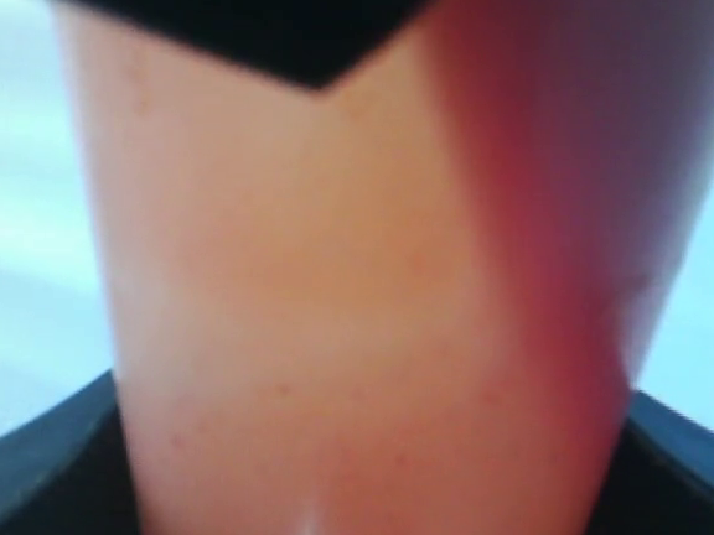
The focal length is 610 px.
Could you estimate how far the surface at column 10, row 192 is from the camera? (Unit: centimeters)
The depth is 38.0 centimeters.

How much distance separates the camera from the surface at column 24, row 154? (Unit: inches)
14.4 inches or so.

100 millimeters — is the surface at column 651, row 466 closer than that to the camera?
yes

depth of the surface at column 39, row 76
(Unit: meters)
Depth: 0.342 meters.

